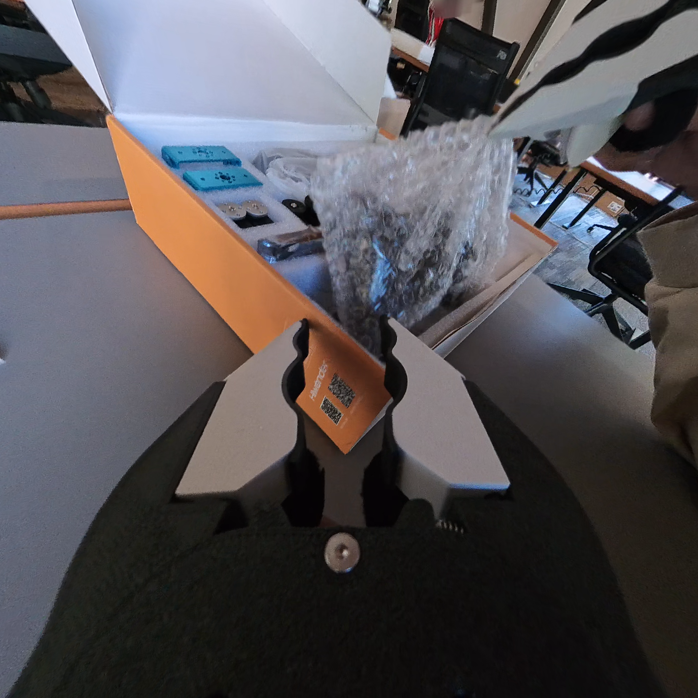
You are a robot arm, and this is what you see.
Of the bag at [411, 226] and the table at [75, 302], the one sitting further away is the table.
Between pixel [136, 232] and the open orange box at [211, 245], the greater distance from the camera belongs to pixel [136, 232].
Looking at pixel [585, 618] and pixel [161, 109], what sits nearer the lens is pixel [585, 618].
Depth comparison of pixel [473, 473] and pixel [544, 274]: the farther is pixel [544, 274].
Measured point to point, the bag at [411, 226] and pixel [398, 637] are 169 millimeters apart.
